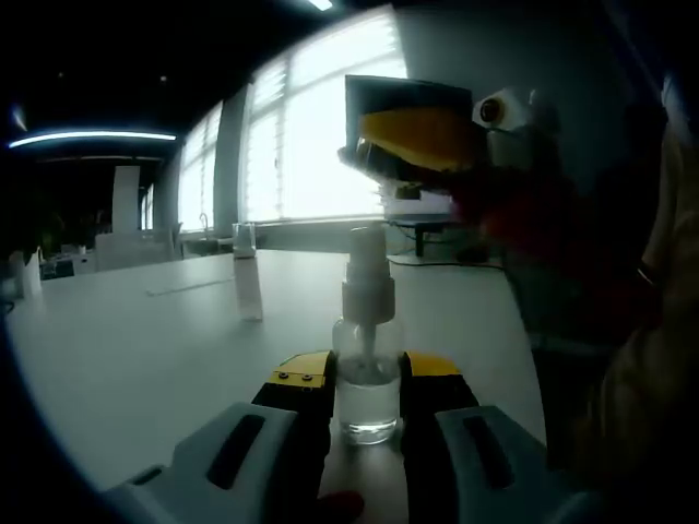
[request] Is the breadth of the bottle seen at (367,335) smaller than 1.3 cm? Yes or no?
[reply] No
